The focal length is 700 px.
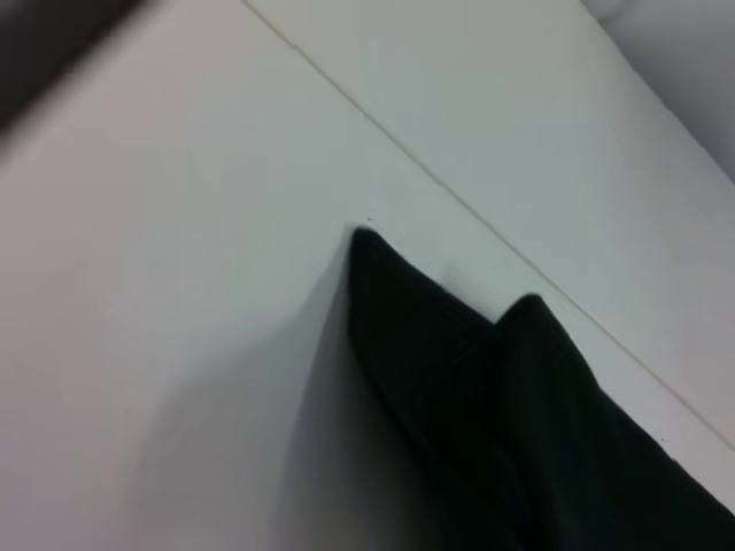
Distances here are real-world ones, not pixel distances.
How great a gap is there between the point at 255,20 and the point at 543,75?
1.145ft

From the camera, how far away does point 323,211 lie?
1.039ft

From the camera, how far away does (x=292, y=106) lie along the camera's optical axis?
34.1 centimetres

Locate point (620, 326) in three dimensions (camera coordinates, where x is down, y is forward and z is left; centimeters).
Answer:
(3.2, 47.6, -17.6)

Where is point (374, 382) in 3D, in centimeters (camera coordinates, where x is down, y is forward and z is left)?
(4.2, 28.4, -0.6)

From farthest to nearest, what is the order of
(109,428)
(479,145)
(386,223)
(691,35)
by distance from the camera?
(691,35) → (479,145) → (386,223) → (109,428)

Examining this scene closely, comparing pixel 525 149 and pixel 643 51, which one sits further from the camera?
pixel 643 51

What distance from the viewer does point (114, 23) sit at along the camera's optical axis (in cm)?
28.4

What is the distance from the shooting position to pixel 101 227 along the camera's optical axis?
0.756ft

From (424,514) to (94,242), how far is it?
6.09 inches

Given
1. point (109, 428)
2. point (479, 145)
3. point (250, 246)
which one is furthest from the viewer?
point (479, 145)

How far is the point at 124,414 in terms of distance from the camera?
203 mm

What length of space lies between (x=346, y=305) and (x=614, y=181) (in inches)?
16.07

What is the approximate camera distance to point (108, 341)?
212 millimetres

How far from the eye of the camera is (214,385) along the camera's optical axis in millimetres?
230

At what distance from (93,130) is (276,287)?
0.282 ft

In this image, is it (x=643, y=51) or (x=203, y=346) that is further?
(x=643, y=51)

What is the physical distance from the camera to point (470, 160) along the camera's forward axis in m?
0.442

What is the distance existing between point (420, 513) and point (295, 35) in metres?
0.248

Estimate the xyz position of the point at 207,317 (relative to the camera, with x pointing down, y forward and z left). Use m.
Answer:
(0.013, 0.242, 0.053)

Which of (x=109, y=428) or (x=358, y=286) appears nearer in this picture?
(x=109, y=428)

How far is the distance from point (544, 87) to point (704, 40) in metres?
0.408

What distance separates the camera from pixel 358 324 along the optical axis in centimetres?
29.6
